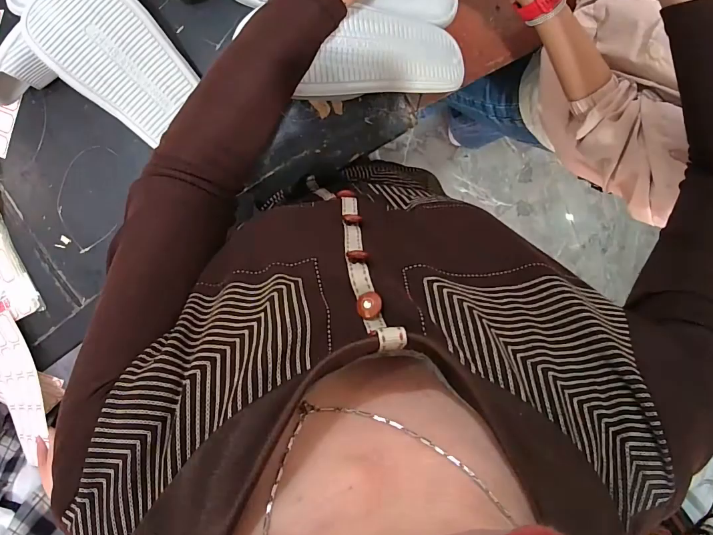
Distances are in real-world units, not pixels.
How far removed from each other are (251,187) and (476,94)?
0.49 m

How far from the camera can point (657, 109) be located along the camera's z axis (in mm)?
334

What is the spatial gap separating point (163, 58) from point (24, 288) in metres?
0.39

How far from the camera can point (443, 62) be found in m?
0.45

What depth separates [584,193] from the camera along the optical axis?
5.142 ft

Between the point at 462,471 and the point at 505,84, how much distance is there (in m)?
0.69

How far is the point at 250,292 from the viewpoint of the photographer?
22.3 centimetres

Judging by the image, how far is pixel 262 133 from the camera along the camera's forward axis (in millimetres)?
308

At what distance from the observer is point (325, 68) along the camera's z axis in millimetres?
381

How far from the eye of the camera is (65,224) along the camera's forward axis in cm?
45.4

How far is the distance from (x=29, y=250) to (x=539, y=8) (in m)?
0.72

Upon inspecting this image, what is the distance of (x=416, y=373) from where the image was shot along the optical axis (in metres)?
0.19

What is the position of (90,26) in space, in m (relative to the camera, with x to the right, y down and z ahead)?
(-0.265, -0.244, 0.297)

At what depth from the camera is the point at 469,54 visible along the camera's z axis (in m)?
0.48

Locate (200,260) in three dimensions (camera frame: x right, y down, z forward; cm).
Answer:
(-9.9, -0.4, 24.8)

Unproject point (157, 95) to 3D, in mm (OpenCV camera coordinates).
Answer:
(-215, -188, 382)

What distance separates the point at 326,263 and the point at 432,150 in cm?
127.7

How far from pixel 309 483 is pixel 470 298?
13.0 cm
